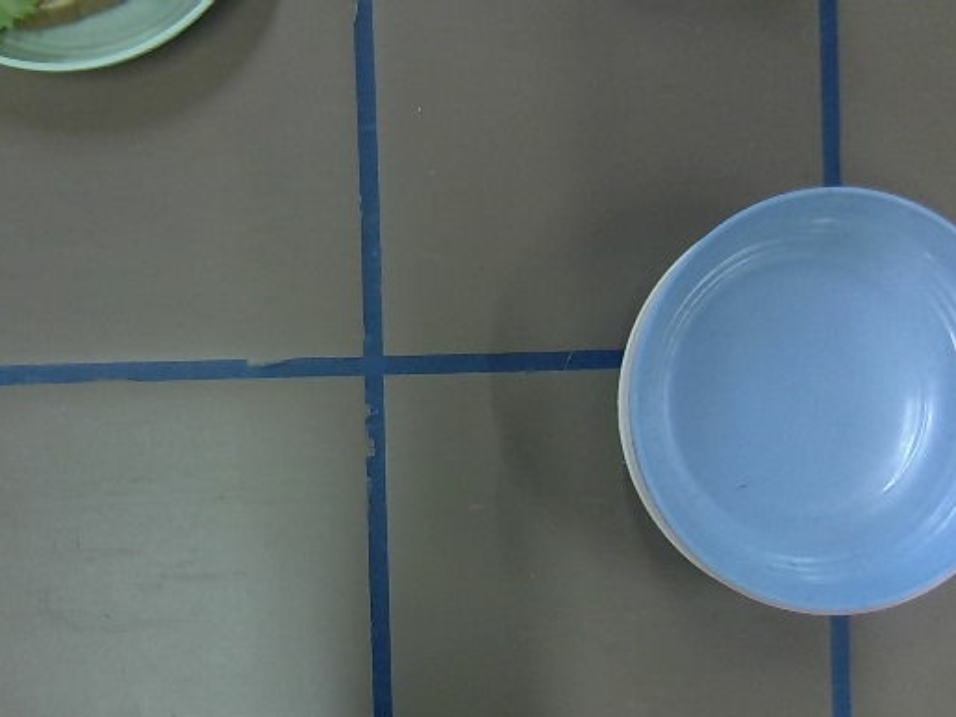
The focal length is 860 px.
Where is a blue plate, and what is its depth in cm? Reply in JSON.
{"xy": [799, 399], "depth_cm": 44.4}
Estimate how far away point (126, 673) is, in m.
0.442
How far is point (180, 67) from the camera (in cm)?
43.9
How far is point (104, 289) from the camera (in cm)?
44.0
